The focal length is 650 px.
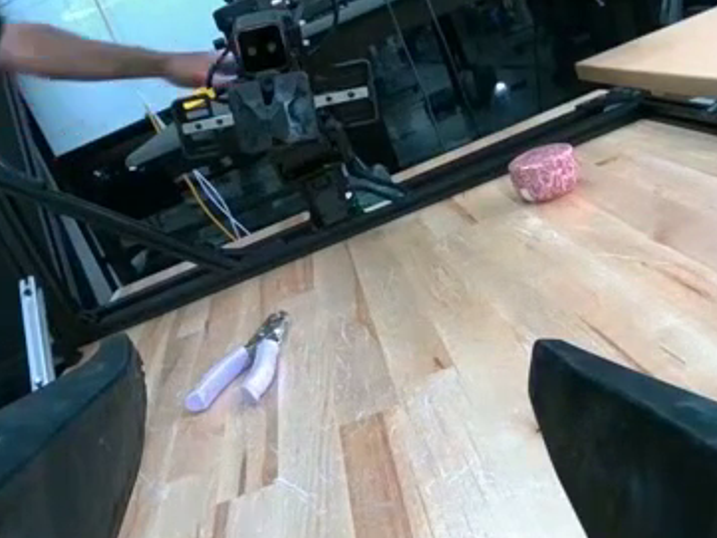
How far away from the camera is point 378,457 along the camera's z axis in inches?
15.51

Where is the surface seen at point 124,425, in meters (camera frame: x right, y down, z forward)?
(-0.034, 0.023, 0.090)

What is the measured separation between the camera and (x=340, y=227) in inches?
30.71

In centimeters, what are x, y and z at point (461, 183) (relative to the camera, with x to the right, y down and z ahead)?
(12.0, -10.2, 78.8)

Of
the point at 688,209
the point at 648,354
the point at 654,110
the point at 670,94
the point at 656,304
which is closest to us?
the point at 648,354

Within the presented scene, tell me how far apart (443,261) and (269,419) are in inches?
9.42

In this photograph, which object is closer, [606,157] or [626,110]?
[606,157]

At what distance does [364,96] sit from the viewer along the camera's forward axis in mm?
594

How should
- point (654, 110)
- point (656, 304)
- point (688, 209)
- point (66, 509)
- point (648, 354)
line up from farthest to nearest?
1. point (654, 110)
2. point (688, 209)
3. point (656, 304)
4. point (648, 354)
5. point (66, 509)

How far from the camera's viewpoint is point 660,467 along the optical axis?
3.14 inches

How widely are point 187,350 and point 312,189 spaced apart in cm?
24.2

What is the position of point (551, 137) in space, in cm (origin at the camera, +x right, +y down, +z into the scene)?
(22.9, -15.9, 80.9)

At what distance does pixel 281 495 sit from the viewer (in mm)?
393

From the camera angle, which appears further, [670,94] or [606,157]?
[670,94]

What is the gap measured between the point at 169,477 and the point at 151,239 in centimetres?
38.7

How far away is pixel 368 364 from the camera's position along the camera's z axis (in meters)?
0.499

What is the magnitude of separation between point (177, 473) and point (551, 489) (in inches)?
10.21

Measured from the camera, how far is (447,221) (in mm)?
710

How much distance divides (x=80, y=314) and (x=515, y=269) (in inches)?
21.57

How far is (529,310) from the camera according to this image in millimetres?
484

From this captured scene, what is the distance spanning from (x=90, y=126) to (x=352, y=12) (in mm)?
2328

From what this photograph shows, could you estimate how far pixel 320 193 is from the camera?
0.768m
